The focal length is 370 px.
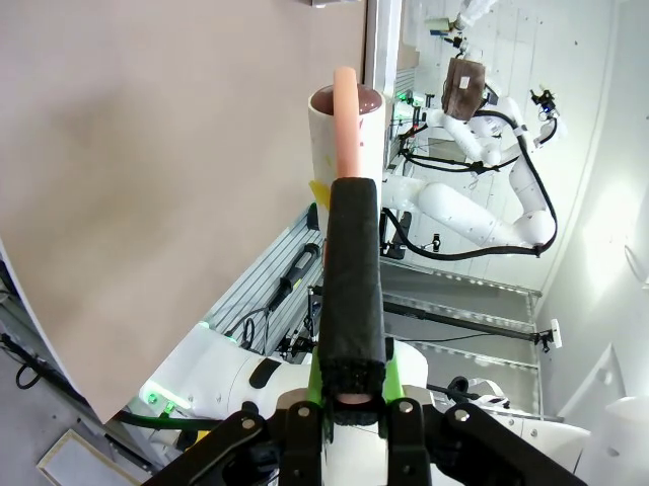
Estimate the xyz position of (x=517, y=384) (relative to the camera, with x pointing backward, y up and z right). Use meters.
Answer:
(-3.033, -1.305, 1.854)

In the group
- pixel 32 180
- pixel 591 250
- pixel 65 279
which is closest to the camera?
pixel 32 180

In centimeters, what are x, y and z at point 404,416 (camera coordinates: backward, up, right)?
(-9.4, -4.7, 2.2)

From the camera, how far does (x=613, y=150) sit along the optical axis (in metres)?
2.663

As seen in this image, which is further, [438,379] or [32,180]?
[438,379]

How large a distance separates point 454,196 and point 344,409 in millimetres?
1041

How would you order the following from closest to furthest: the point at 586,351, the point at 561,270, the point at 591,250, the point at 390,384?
the point at 390,384, the point at 586,351, the point at 591,250, the point at 561,270

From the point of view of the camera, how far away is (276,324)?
37.28 inches

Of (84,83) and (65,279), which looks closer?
(84,83)

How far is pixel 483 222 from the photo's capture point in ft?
3.397

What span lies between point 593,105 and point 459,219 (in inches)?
131.74

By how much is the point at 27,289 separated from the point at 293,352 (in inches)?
35.95

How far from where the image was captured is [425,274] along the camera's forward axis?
14.446 feet

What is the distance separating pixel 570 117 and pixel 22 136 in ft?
13.840

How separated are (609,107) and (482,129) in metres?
3.110

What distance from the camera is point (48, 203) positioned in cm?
18.4

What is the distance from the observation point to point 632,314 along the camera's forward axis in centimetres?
193.9

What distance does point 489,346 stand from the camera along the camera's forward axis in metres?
3.408

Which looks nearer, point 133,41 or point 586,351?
point 133,41

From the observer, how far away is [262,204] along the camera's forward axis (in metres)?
0.469

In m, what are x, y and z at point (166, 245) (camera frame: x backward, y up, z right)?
(-0.309, 0.003, -0.141)

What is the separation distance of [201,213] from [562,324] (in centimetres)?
390.0

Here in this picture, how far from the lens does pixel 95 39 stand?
17.9 centimetres
